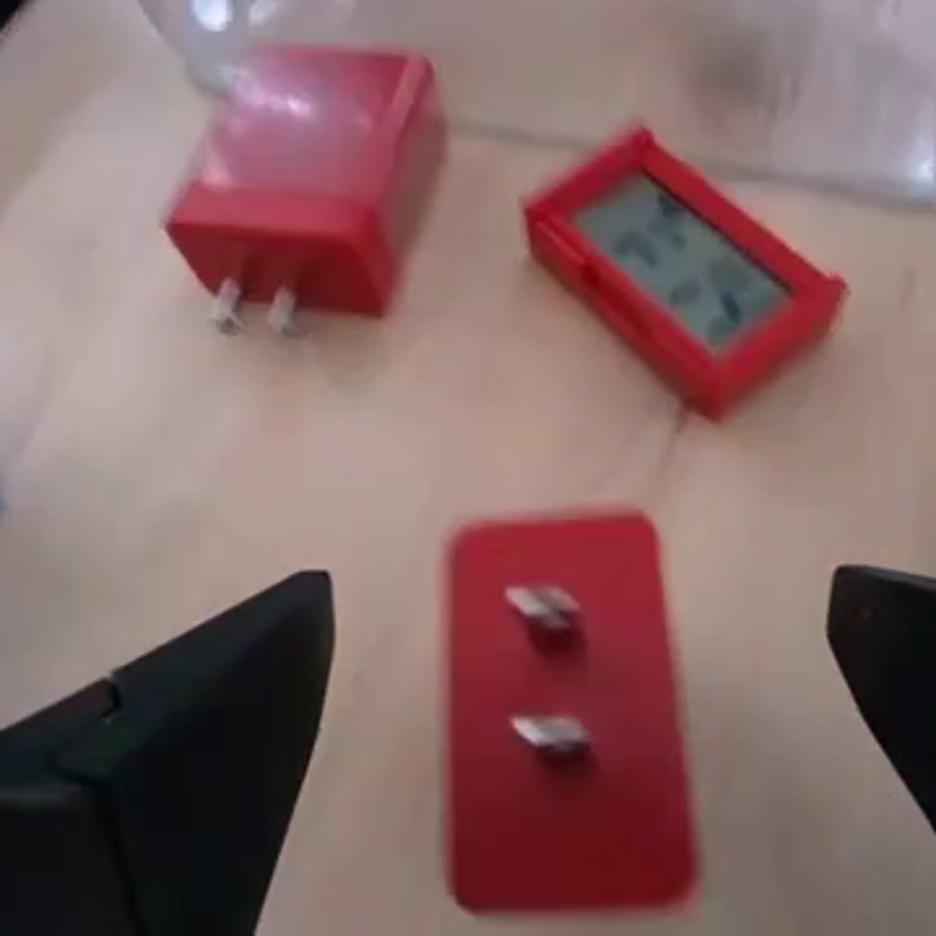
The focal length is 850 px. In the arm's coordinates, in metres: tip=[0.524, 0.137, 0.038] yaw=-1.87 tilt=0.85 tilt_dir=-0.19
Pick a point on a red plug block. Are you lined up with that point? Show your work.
Red plug block: pixel (565, 703)
Spot straight below the gripper: (596, 609)
Offset right in the picture ≈ -0.004 m
Offset up in the picture ≈ -0.013 m
Picture right, in the arm's axes = (cos(yaw), sin(yaw)) = (cos(-1.87), sin(-1.87)) = (-0.295, -0.956)
Picture up, in the arm's axes = (-sin(yaw), cos(yaw)) = (0.956, -0.295)
Move = offset right × picture right + offset up × picture up = -0.004 × (-0.295, -0.956) + (-0.013) × (0.956, -0.295) = (-0.011, 0.008) m
Target = tip + move = (0.524, 0.137) + (-0.011, 0.008) = (0.513, 0.145) m
Distance to move = √((-0.011)² + 0.008²) = 0.014 m
Lined up (within 0.02 m)? 0.014 < 0.02, so yes
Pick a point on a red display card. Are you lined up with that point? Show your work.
Red display card: pixel (687, 266)
Spot straight below the gripper: (596, 609)
Offset right in the picture ≈ 0.021 m
Offset up in the picture ≈ 0.084 m
Picture right, in the arm's axes = (cos(yaw), sin(yaw)) = (cos(-1.87), sin(-1.87)) = (-0.295, -0.956)
Picture up, in the arm's axes = (-sin(yaw), cos(yaw)) = (0.956, -0.295)
Move = offset right × picture right + offset up × picture up = 0.021 × (-0.295, -0.956) + 0.084 × (0.956, -0.295) = (0.074, -0.045) m
Target = tip + move = (0.524, 0.137) + (0.074, -0.045) = (0.598, 0.092) m
Distance to move = √(0.074² + (-0.045)²) = 0.087 m
Lined up (within 0.02 m)? 0.087 ≥ 0.02, so no
